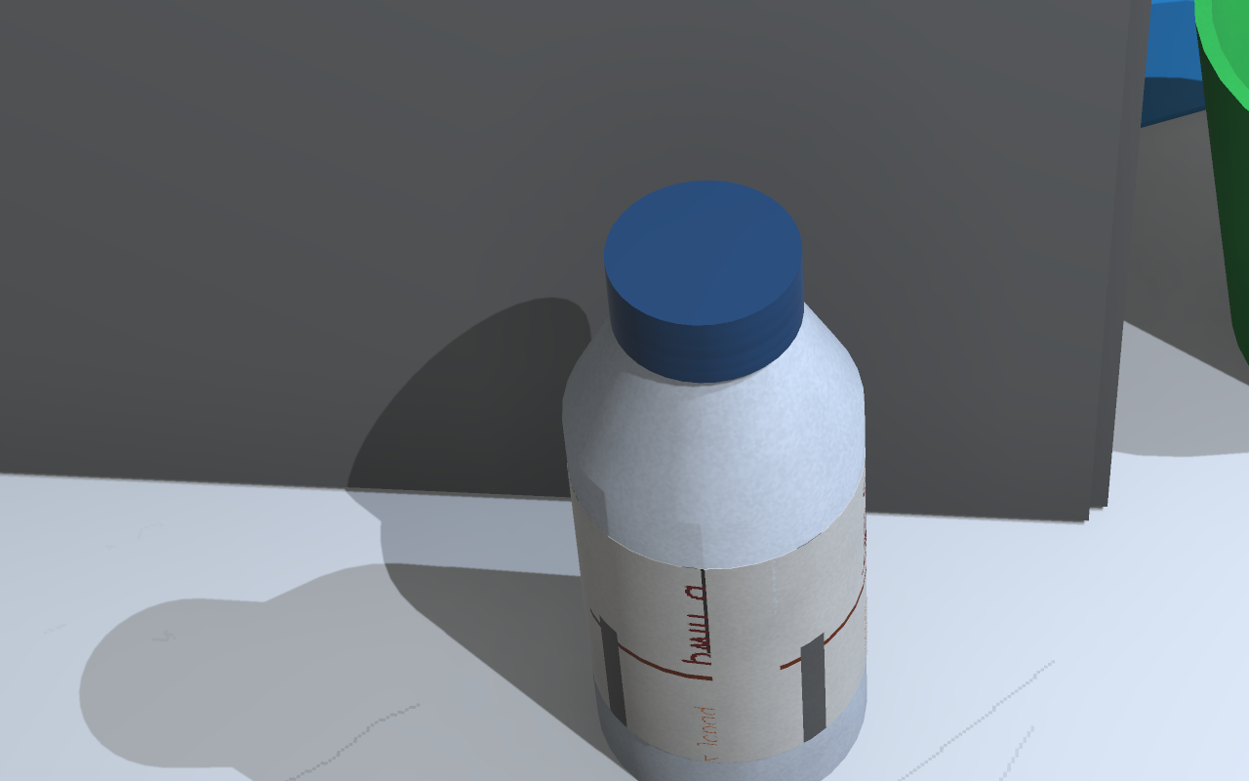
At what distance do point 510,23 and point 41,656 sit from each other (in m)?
0.16

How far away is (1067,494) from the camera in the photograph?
0.57 meters

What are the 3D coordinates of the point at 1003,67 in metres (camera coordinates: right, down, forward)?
(0.060, -0.051, 0.491)

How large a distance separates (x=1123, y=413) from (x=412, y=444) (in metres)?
0.14

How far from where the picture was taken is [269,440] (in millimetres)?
583

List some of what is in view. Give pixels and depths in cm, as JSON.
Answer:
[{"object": "bottle", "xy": [719, 498], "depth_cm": 47.8}]

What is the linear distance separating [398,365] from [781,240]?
4.55 inches

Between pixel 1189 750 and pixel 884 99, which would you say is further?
pixel 1189 750

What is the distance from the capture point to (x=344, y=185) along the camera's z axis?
528 mm

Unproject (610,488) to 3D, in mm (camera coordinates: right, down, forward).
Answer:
(-2, 15, 484)

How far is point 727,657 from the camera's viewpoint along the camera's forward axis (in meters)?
0.51

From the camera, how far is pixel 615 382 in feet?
1.57

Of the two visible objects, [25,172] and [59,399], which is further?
[59,399]

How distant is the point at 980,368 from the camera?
54.6cm

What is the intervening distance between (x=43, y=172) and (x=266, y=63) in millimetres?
51

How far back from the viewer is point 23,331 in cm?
56.7

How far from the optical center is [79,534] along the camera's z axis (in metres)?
0.59

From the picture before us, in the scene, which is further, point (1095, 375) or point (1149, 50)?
point (1149, 50)
